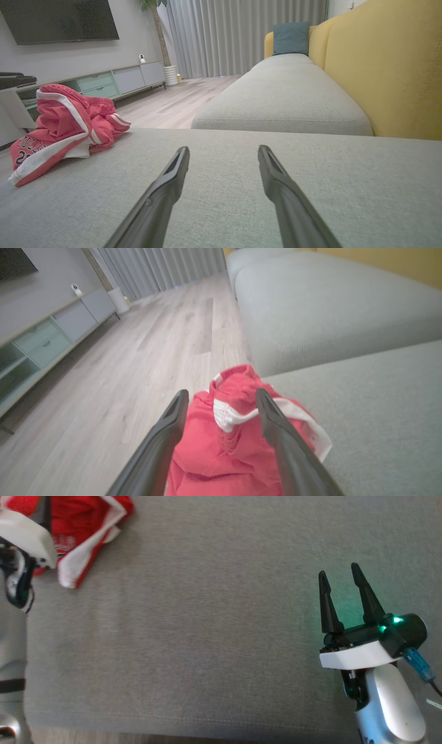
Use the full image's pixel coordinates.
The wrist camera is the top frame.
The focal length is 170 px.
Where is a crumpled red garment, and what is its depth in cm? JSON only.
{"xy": [66, 116], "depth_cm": 30.2}
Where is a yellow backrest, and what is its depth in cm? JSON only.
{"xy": [387, 68], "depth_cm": 42.4}
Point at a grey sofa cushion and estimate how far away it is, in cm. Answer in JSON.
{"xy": [310, 179], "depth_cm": 20.2}
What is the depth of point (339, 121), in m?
0.45
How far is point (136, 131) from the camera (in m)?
0.46
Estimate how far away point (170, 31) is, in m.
3.58
